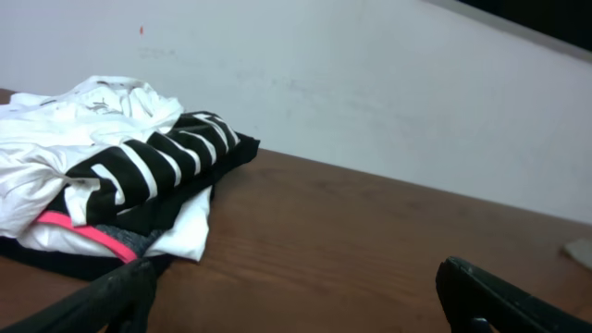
side shift to align with the white fabric at (112, 111) - 200 mm to the left
measured depth of the white fabric at (112, 111) - 320 mm
